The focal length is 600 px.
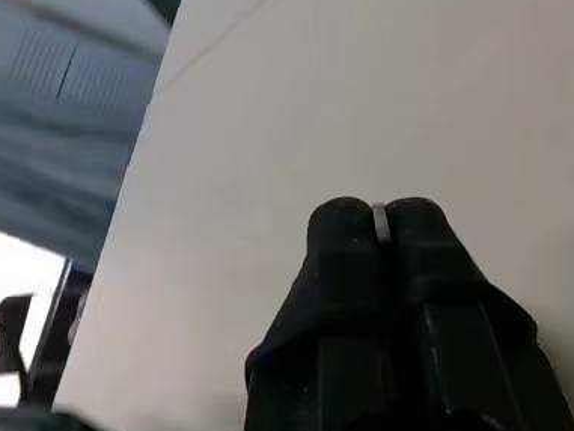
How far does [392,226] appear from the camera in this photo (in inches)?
3.53

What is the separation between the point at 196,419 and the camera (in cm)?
30.6

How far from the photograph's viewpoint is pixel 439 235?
0.081m

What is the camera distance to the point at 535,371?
65mm

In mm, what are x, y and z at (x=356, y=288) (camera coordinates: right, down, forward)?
(8, 8, 69)

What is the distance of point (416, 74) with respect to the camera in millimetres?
225

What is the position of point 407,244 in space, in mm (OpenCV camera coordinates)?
(16, 4, 80)

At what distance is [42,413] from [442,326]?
0.201 meters

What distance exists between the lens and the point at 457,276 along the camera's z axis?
7.0 centimetres

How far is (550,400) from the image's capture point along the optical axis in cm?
6.2

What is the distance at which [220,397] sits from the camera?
29.1 centimetres

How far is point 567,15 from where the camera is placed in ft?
0.547

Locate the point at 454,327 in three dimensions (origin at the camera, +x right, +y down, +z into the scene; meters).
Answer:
(0.018, 0.012, 0.065)
